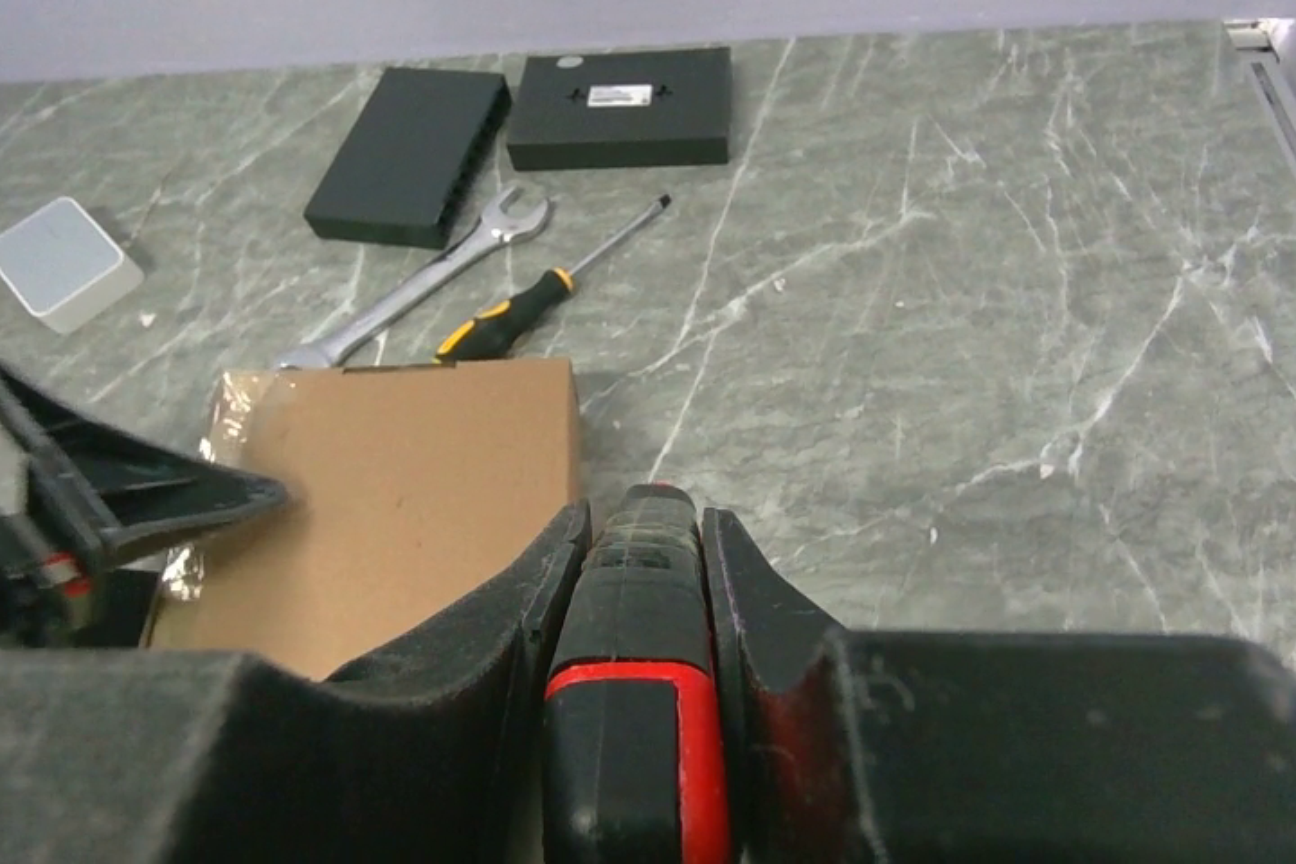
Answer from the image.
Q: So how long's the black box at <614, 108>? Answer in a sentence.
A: The object referred to as the black box at <614, 108> is roughly 159 millimetres long.
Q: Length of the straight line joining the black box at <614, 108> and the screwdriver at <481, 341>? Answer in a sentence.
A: The black box at <614, 108> and the screwdriver at <481, 341> sit about 215 millimetres from each other.
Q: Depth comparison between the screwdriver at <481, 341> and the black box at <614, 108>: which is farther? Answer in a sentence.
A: Between the screwdriver at <481, 341> and the black box at <614, 108>, the object deeper in the scene is the black box.
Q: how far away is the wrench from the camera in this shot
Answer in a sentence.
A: In camera coordinates, the wrench has a depth of 541 millimetres.
